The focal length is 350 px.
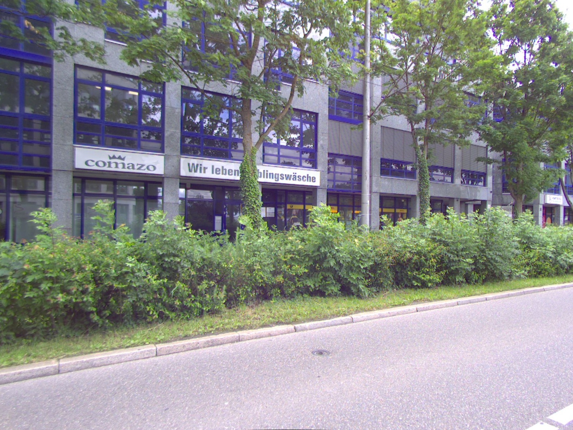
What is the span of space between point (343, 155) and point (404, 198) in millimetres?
7877

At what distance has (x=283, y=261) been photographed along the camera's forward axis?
634 cm

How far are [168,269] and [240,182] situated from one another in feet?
22.4

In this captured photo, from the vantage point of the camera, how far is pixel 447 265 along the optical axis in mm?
7899

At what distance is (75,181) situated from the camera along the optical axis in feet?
50.3

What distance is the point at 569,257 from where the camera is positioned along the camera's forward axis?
987 cm

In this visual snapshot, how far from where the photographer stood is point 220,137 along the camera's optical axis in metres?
15.6

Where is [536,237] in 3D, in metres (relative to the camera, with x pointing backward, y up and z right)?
(-9.96, -0.62, 7.13)

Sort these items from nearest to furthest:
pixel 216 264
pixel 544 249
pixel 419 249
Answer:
pixel 216 264 → pixel 419 249 → pixel 544 249

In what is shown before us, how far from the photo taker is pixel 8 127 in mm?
12367

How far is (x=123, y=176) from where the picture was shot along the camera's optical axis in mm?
15797

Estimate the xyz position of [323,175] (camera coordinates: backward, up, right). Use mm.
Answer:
(-18149, 1942, 1930)

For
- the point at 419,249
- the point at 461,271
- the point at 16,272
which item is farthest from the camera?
the point at 461,271

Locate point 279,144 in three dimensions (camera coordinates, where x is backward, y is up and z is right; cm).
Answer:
(-1708, 326, -33)

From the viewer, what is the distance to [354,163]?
66.2 feet

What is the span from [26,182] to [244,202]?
31.9 feet

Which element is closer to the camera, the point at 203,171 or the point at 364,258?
the point at 364,258

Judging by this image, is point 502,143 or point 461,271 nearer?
point 461,271

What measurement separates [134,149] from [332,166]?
10.1 m

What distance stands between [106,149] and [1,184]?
4589 mm

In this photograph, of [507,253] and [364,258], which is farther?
[507,253]

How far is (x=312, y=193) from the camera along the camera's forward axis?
1816cm

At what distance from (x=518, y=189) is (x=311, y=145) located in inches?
474
